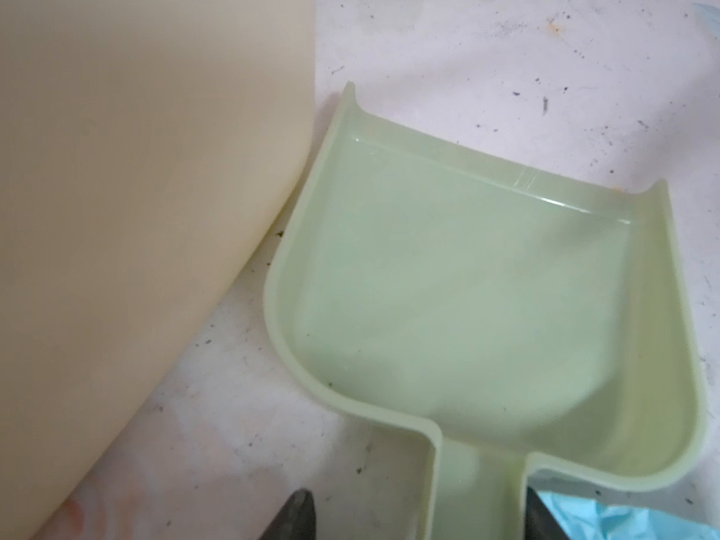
Range to point (x=480, y=519) (cm)?
8.0 cm
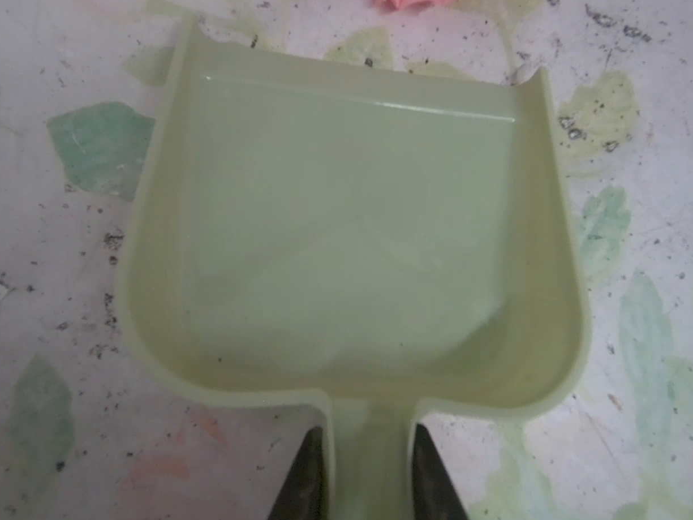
Range to point (x=649, y=241) (cm)?
14.2 cm
